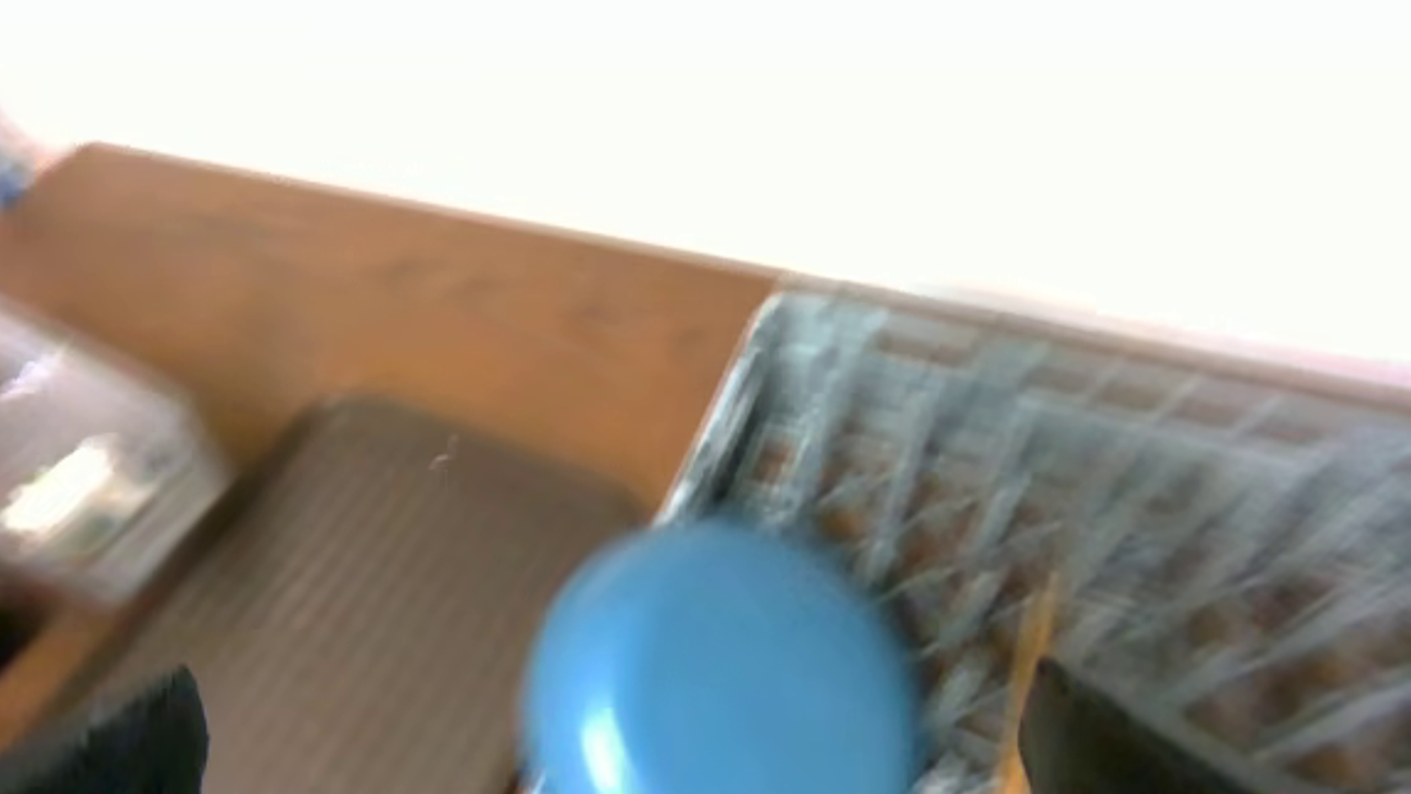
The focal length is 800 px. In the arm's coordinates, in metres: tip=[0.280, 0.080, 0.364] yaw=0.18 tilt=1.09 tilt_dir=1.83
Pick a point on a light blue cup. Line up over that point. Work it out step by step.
Light blue cup: at (719, 714)
Going straight down, the gripper lands: below the picture
Error right in the picture ~ 0.006 m
Error up in the picture ~ 0.086 m
Picture right, in the arm's axes = (cos(yaw), sin(yaw)) = (cos(0.18), sin(0.18)) = (0.984, 0.179)
Picture up, in the arm's axes = (-sin(yaw), cos(yaw)) = (-0.179, 0.984)
Move = error right * picture right + error up * picture up = 0.006 * (0.984, 0.179) + 0.086 * (-0.179, 0.984) = (-0.009, 0.086) m
New position = tip + move = (0.280, 0.080) + (-0.009, 0.086) = (0.271, 0.166) m
Length of the move = sqrt((-0.009)**2 + 0.086**2) = 0.086 m
Lined up before the move (within 0.02 m)? 0.086 >= 0.02, so no
